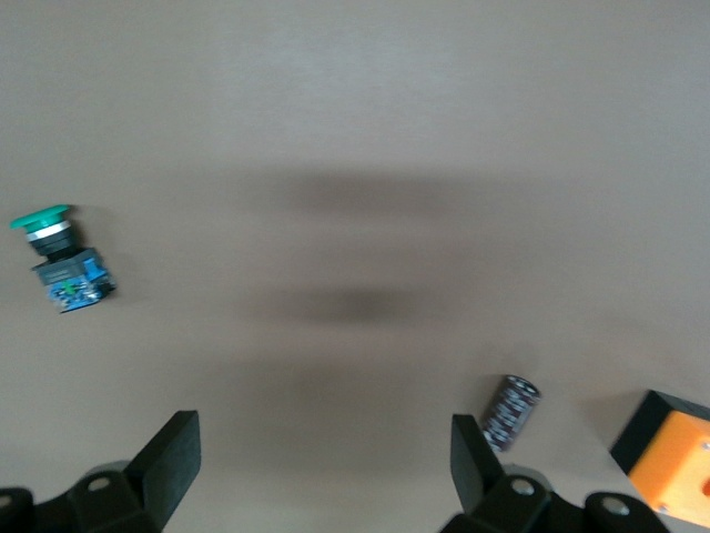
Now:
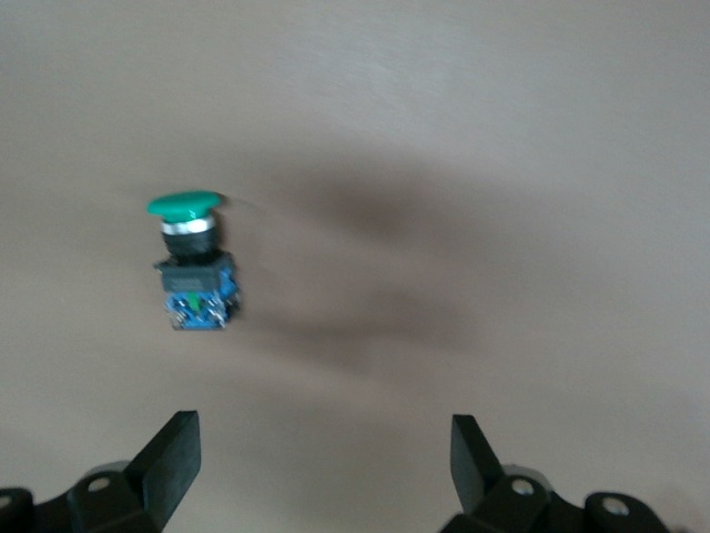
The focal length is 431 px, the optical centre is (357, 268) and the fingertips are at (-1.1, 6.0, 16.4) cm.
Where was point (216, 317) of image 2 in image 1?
[88, 296]
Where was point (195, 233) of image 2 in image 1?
[52, 235]
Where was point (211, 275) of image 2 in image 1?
[73, 265]
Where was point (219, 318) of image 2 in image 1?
[91, 296]
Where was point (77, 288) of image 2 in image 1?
out of view
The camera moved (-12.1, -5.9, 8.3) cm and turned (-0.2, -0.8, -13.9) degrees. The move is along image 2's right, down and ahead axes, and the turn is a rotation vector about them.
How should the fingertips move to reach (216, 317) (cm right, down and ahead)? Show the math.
Same point in image 1: (88, 296)
Lens distortion: small
With the camera's turn undone = (88, 296) rotated by (0.2, 0.8, 13.9) degrees = (98, 230)
Disparity in x = 98 - 216 = -118 px
Pixels from centre = 98 - 357 = -259 px
Depth = (focal length · move right - pixels from centre · move ahead) / disparity = (431 · (-12.1) - (-259) · 8.3) / (-118) = (-5215.1 - (-2149.7)) / (-118) = -3065.4 / (-118) = 26.0 cm
Right of the camera = (x - centre x) · depth / focal length = (216 - 357) · 26.0 / 431 = -8.5 cm
Down from the camera = (y - centre y) · depth / focal length = (317 - 268) · 26.0 / 431 = 3.0 cm
Offset = (right, down, depth) - fingertips = (-8.5, 3.0, 26.0) - (-1.1, 6.0, 16.4) = (-7.4, -3.0, 9.6) cm
Between the fingers? no
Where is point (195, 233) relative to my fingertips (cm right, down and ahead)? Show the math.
Same point in image 1: (52, 235)
Lens distortion: small
With the camera's turn undone = (52, 235) rotated by (0.2, 0.8, 13.9) degrees = (78, 163)
Disparity in x = 78 - 195 = -117 px
Pixels from centre = 78 - 357 = -279 px
Depth = (focal length · move right - pixels from centre · move ahead) / disparity = (431 · (-12.1) - (-279) · 8.3) / (-117) = (-5215.1 - (-2315.7)) / (-117) = -2899.4 / (-117) = 24.8 cm
Right of the camera = (x - centre x) · depth / focal length = (195 - 357) · 24.8 / 431 = -9.3 cm
Down from the camera = (y - centre y) · depth / focal length = (233 - 268) · 24.8 / 431 = -2.0 cm
Offset = (right, down, depth) - fingertips = (-9.3, -2.0, 24.8) - (-1.1, 6.0, 16.4) = (-8.2, -8.0, 8.4) cm
Between the fingers? no
